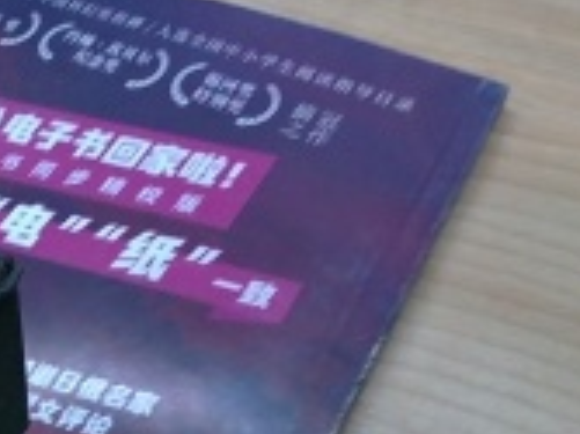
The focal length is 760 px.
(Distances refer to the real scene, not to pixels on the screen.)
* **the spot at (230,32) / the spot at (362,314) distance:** 3.5 inches.
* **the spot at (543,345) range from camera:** 5.9 inches.
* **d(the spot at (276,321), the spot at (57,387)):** 1.8 inches.
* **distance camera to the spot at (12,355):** 3.5 inches.
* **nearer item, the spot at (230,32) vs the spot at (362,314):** The spot at (362,314).
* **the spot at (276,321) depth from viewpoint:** 5.9 inches.
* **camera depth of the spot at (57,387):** 5.6 inches.
